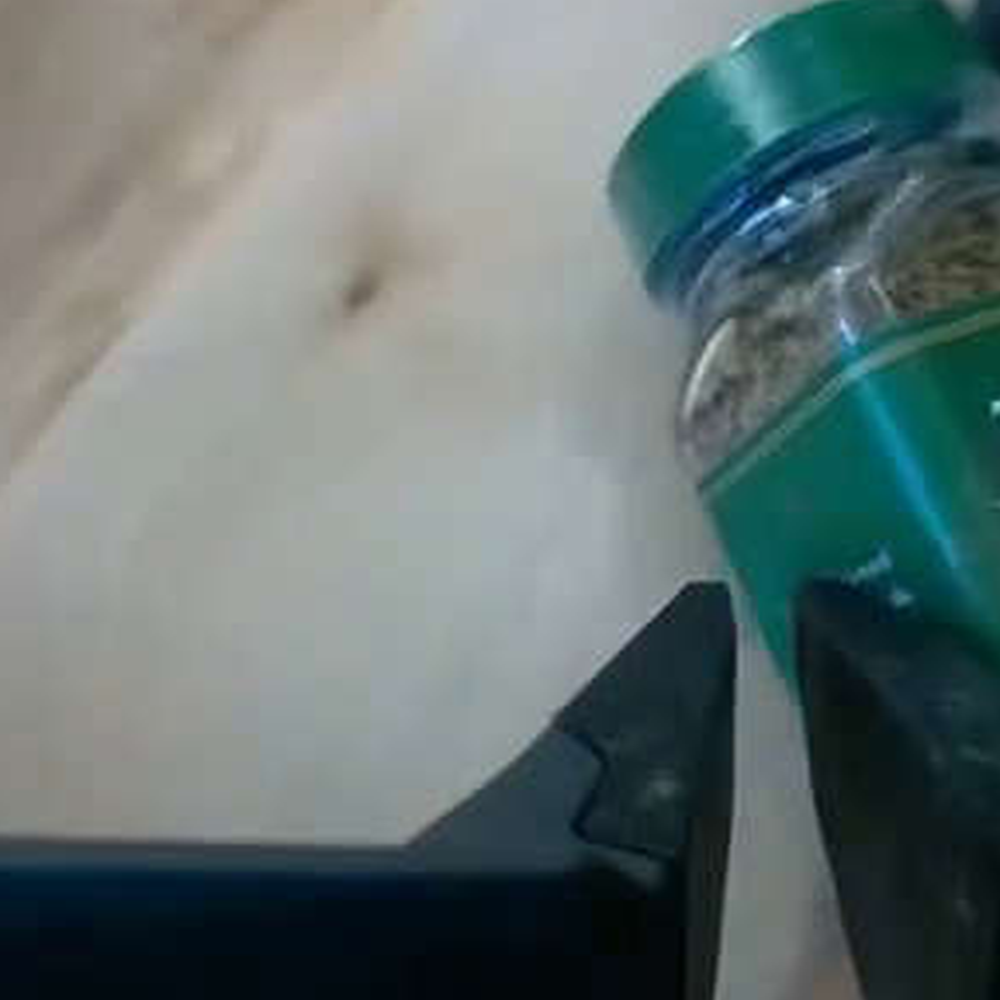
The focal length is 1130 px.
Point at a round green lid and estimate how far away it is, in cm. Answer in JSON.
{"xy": [880, 50], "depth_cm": 10.9}
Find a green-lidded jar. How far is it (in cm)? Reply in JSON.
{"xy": [974, 430], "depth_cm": 9.5}
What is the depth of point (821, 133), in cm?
10.6
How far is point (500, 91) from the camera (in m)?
0.16
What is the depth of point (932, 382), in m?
0.10
